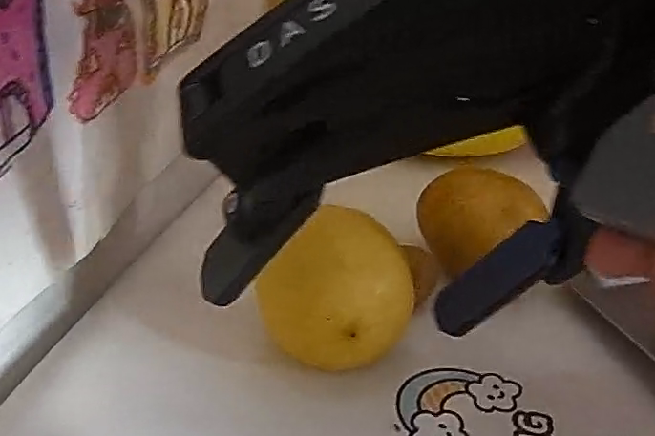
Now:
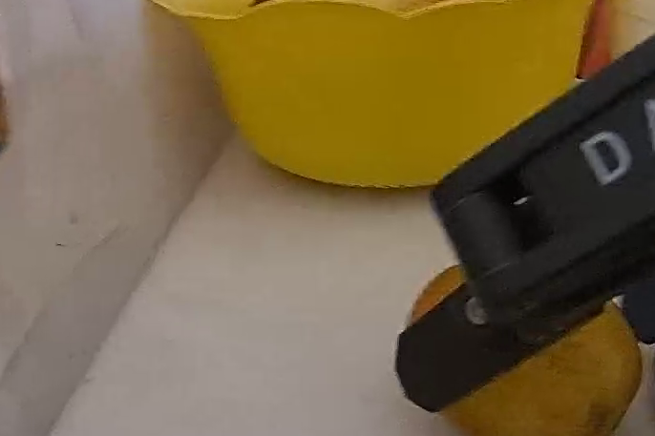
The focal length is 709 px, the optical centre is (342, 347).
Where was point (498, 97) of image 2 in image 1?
hidden
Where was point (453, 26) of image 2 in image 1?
hidden
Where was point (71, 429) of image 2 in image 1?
[189, 224]
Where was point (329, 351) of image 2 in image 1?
hidden
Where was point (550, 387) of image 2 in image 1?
[500, 222]
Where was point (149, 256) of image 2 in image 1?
hidden
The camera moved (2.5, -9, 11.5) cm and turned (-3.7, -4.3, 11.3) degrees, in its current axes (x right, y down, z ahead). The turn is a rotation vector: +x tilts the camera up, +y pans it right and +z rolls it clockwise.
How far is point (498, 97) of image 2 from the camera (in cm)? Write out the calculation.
In image 1: hidden, so can't triangulate
Depth by eye ~ 26.0 cm
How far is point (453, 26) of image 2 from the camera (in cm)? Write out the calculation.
In image 1: hidden, so can't triangulate
Depth by eye ~ 22.3 cm
